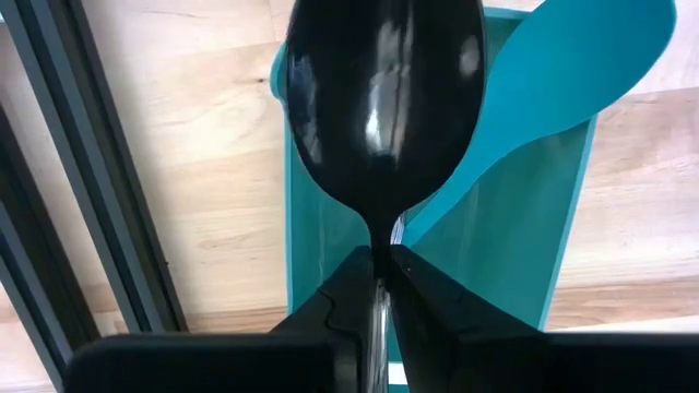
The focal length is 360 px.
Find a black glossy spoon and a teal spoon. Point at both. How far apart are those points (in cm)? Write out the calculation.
Black glossy spoon: pixel (387, 61), depth ≈ 8.4 cm
Teal spoon: pixel (583, 48), depth ≈ 9.7 cm
Offset in the image plane ≈ 5.7 cm
Depth offset = 9.7 - 8.4 = 1.3 cm
Distance = sqrt(offset in the image plane^2 + depth offset^2) = sqrt(5.7^2 + 1.3^2) = 5.8 cm
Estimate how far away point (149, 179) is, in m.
0.18
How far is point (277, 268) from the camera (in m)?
0.20
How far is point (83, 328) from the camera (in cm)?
20.0
